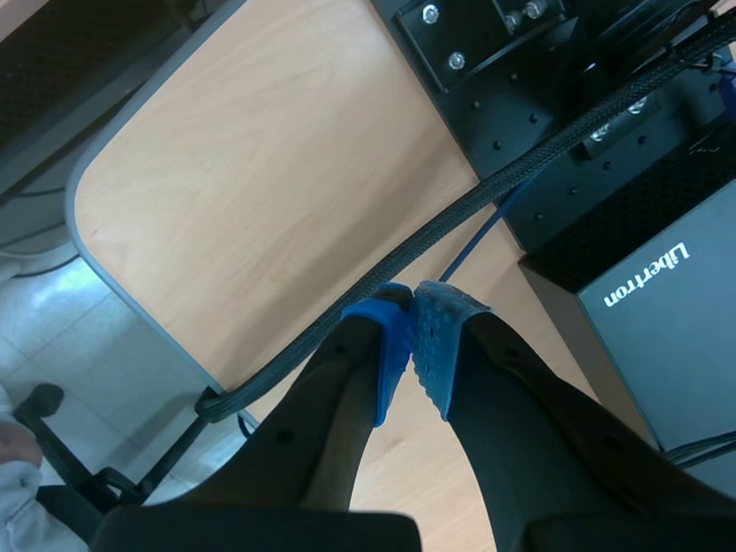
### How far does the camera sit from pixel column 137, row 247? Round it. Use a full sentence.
From the lens, pixel column 137, row 247 is about 29 centimeters away.

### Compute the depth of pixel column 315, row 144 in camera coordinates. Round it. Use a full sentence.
The range from the camera to pixel column 315, row 144 is 29 centimeters.

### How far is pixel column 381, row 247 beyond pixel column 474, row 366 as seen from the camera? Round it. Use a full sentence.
The additional distance from the camera to pixel column 381, row 247, beyond pixel column 474, row 366, is 22 centimeters.

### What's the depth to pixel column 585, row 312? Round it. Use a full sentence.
From the lens, pixel column 585, row 312 is about 27 centimeters away.

